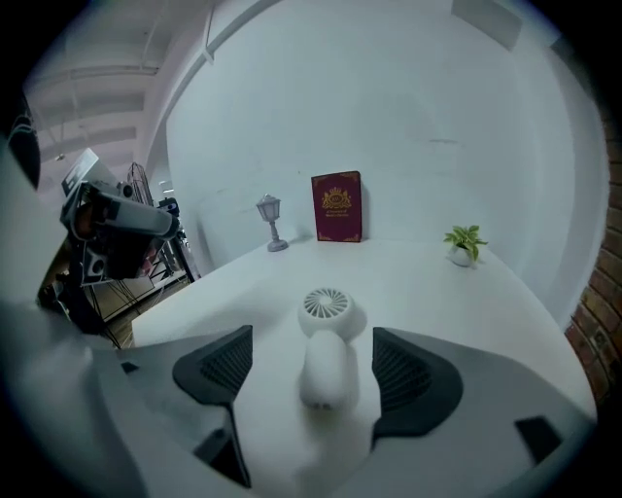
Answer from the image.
please estimate depth for pixel <327, 225>
Answer in cm. Return JSON.
Answer: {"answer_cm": 49.4}
Pixel <346, 217> vs pixel <379, 301>: how much deeper into the scene is the first? Answer in cm. Return JSON.
Answer: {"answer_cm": 23.1}
Give me the range from the camera to pixel <182, 206>. Answer in cm. Return JSON.
Answer: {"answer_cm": 112.4}
Pixel <299, 330> or pixel <208, 238>: which one is nearer the camera? Return JSON.
Answer: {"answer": "pixel <299, 330>"}
How far does the camera sit from pixel <353, 335>? Answer in cm. Return JSON.
Answer: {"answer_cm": 17.1}
Please compute the straight-line distance between pixel <299, 330> and pixel <182, 206>. Answer in cm. Return JSON.
Answer: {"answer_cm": 164.0}
